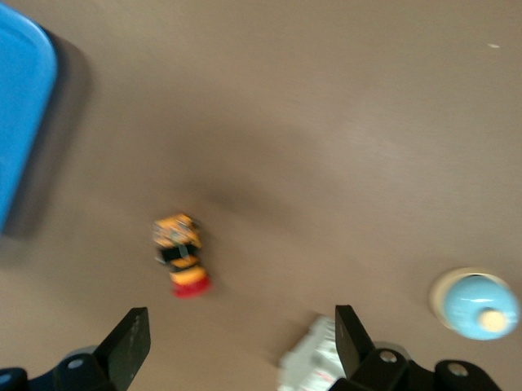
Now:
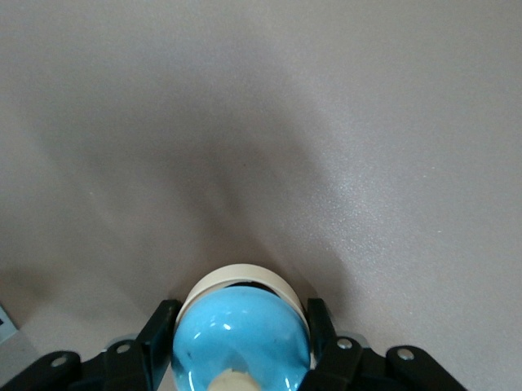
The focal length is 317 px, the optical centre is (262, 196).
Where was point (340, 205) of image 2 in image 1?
[486, 229]
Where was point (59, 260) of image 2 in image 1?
[362, 298]
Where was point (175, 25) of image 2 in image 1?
[383, 182]
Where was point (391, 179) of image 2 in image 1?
[508, 208]
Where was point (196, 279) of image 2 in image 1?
[428, 285]
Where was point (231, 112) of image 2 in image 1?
[420, 208]
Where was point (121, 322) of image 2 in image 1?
[399, 315]
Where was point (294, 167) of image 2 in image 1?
[458, 220]
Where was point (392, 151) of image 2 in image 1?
[504, 196]
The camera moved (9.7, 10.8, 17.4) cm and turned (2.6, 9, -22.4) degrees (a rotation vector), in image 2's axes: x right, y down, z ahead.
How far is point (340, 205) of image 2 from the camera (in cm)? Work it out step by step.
In image 1: (486, 229)
Lens distortion: small
Without the rotation = (486, 229) rotated by (-2.6, -9, 22.4) degrees = (392, 308)
Parallax in y = 308 - 205 = 103 px
Pixels from centre = 308 - 196 = 112 px
Depth = (focal length × move down - pixels from centre × move ahead) / parallax = (317 × 10.8 - 112 × 17.4) / 103 = (3423.6 - 1948.8) / 103 = 1474.8 / 103 = 14.3 cm
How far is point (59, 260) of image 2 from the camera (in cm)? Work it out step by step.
In image 1: (362, 298)
Lens distortion: small
Without the rotation = (362, 298) rotated by (-2.6, -9, 22.4) degrees = (264, 332)
Parallax in x = 264 - 59 = 205 px
Pixels from centre = 264 - 262 = 2 px
Depth = (focal length × move right - pixels from centre × move ahead) / parallax = (317 × 9.7 - 2 × 17.4) / 205 = (3074.9 - 34.8) / 205 = 3040.1 / 205 = 14.8 cm
